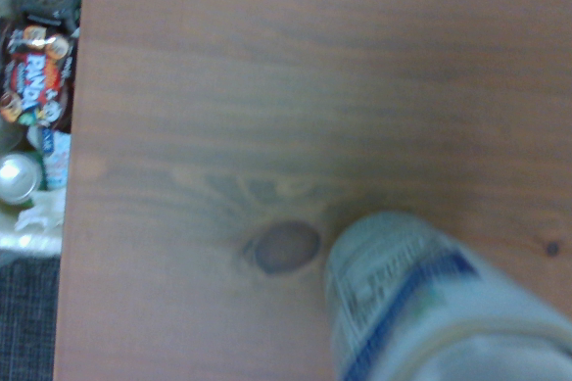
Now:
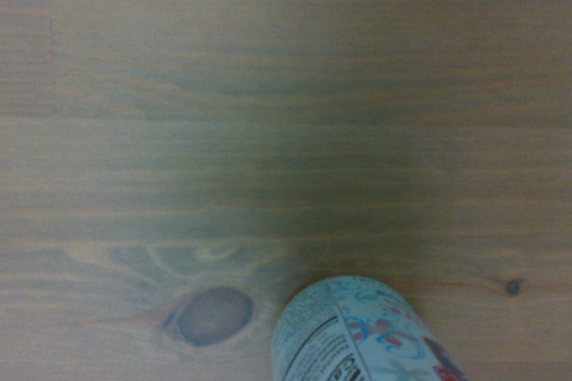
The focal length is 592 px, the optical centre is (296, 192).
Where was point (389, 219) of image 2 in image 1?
[445, 170]
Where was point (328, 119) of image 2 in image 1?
[400, 75]
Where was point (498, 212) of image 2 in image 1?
[544, 172]
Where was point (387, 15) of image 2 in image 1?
out of view
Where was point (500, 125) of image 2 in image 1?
[553, 95]
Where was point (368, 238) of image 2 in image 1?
[425, 185]
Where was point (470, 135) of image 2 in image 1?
[525, 101]
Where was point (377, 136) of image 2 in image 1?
[441, 94]
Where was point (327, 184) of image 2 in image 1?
[393, 133]
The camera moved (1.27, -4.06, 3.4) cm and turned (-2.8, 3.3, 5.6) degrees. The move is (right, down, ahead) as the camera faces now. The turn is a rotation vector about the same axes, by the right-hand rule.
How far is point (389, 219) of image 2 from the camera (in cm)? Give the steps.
Match in image 1: (445, 170)
Lens distortion: small
Corrected for the turn = (445, 170) rotated by (2.8, -3.3, -5.6) degrees = (406, 129)
Disparity in y = 129 − 219 = -90 px
Pixels from centre = 129 − 192 = -63 px
Depth = (focal length × move down − pixels from centre × move ahead) / disparity = (592 × (-4.06) − (-63) × 3.4) / (-90) = (-2403.52 − (-214.2)) / (-90) = -2189.32 / (-90) = 24.3 cm
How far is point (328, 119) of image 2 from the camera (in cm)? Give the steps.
Match in image 1: (400, 75)
Lens distortion: small
Corrected for the turn = (400, 75) rotated by (2.8, -3.3, -5.6) degrees = (353, 38)
Disparity in y = 38 − 119 = -81 px
Pixels from centre = 38 − 192 = -154 px
Depth = (focal length × move down − pixels from centre × move ahead) / disparity = (592 × (-4.06) − (-154) × 3.4) / (-81) = (-2403.52 − (-523.6)) / (-81) = -1879.92 / (-81) = 23.2 cm
